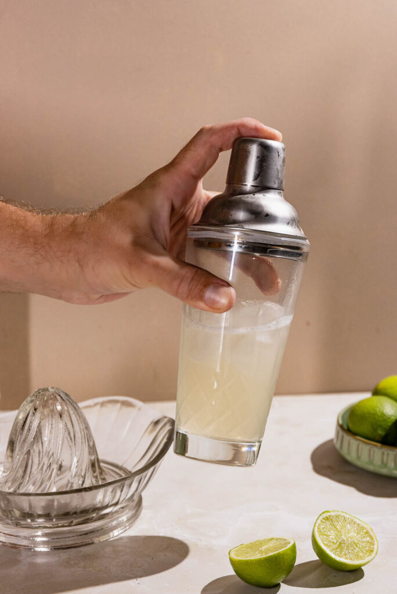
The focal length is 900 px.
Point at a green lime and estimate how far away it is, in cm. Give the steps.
Location: (264, 561)
Endpoints: (231, 567), (296, 555)
Size in pixels = √((296 - 231)² + (567 - 555)²) = 66 px
Actual size ≈ 4.6 cm
Depth = focal length · actual size / size in pixels = 900 · 4.6 / 66 = 62.7 cm
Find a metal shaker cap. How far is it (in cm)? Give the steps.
Location: (254, 192)
Endpoints: (251, 138), (257, 230)
Size in pixels = √((257 - 251)² + (230 - 138)²) = 92 px
Actual size ≈ 6.4 cm
Depth = focal length · actual size / size in pixels = 900 · 6.4 / 92 = 62.6 cm
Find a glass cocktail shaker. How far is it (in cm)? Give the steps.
Location: (257, 311)
Endpoints: (215, 461), (267, 140)
Size in pixels = √((267 - 215)² + (461 - 140)²) = 325 px
Actual size ≈ 22.6 cm
Depth = focal length · actual size / size in pixels = 900 · 22.6 / 325 = 62.6 cm
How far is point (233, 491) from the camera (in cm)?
80.0
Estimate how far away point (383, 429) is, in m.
0.825
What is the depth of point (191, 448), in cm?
65.2
